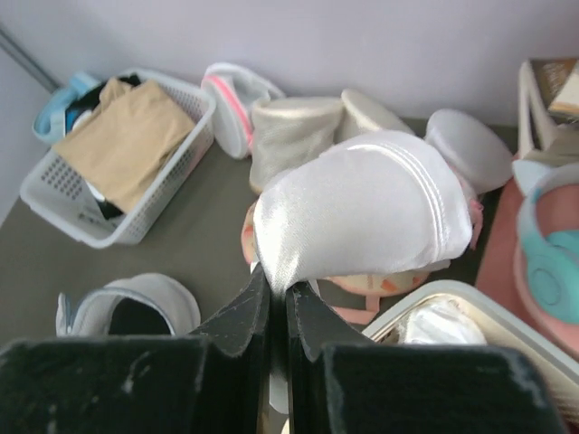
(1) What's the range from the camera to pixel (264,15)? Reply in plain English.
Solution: The depth of pixel (264,15) is 564 millimeters.
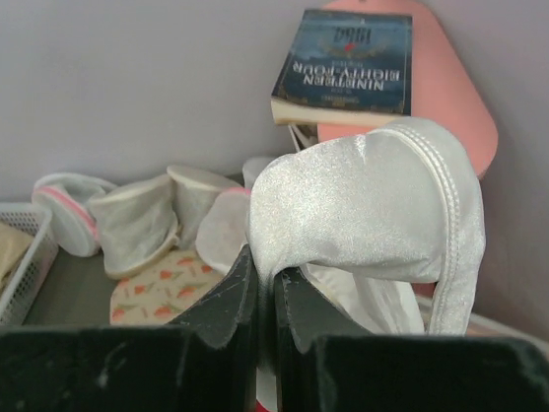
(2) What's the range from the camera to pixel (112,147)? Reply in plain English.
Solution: The depth of pixel (112,147) is 757 millimeters.
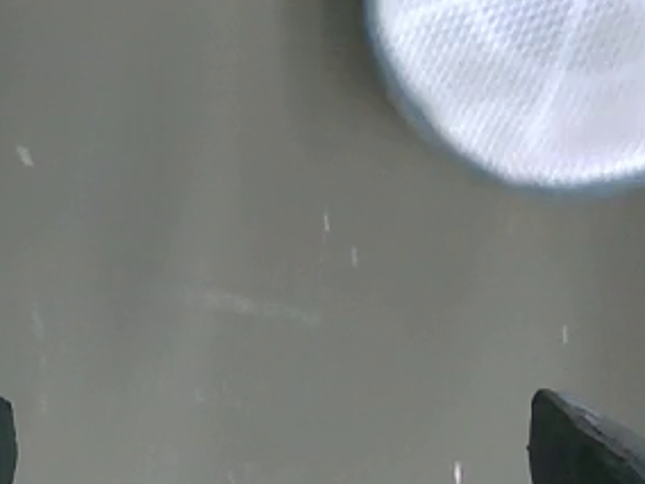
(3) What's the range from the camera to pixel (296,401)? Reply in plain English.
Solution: The depth of pixel (296,401) is 390 millimeters.
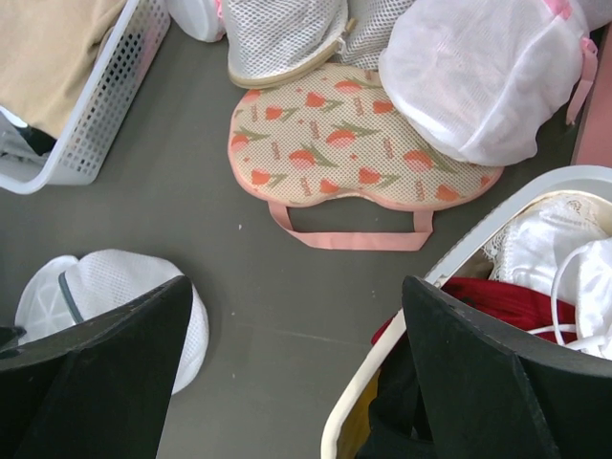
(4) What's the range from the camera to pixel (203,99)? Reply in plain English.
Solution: The depth of pixel (203,99) is 516 millimeters.
